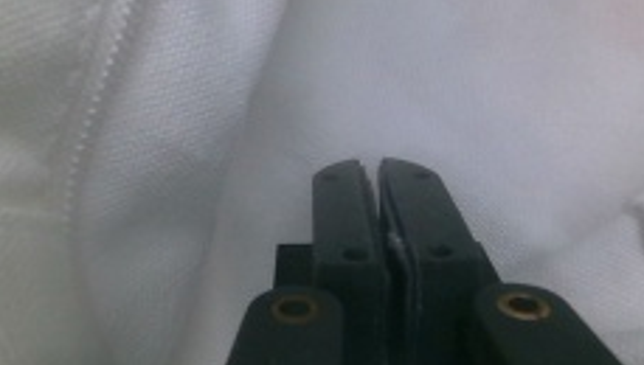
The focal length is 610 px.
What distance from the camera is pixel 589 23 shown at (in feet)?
0.467

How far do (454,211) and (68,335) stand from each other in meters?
0.052

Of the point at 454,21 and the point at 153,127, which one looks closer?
the point at 153,127

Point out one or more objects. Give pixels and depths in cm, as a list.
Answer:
- bag [507, 18]: 14.2 cm

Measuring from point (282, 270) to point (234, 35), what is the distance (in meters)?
0.034

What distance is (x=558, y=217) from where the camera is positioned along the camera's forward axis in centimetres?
10.5

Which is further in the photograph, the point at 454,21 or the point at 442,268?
the point at 454,21

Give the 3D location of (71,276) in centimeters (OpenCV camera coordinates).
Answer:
(-3.1, 1.2, 7.6)

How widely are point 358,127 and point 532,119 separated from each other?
0.123ft

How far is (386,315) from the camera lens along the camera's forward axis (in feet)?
0.257

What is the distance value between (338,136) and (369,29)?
0.032 metres

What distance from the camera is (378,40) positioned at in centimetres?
13.3

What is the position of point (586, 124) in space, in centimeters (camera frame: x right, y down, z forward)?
(5.7, -1.3, 13.2)

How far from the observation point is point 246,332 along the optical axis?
6.5cm

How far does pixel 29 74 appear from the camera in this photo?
6.9 cm

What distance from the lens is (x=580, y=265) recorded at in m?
0.099

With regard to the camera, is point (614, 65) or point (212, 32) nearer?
point (212, 32)

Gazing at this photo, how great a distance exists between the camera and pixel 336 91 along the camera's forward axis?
4.81 inches
